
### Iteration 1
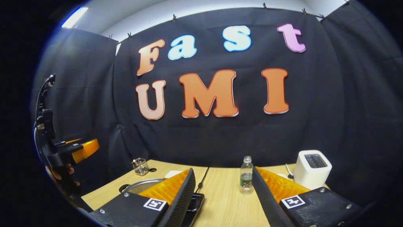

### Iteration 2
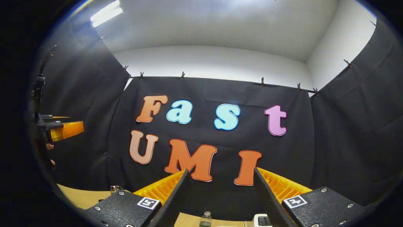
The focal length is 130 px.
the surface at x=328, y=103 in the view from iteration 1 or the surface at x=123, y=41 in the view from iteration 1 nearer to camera The surface at x=328, y=103 in the view from iteration 1.
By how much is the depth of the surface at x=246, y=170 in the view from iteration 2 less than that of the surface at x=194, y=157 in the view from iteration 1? 0.105 m.
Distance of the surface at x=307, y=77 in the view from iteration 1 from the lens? 0.483 m.
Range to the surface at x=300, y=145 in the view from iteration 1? 0.512 m.
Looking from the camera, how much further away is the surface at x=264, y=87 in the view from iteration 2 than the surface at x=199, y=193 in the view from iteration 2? 0.214 m.
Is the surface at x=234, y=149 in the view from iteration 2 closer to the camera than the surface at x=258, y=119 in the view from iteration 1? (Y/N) N.
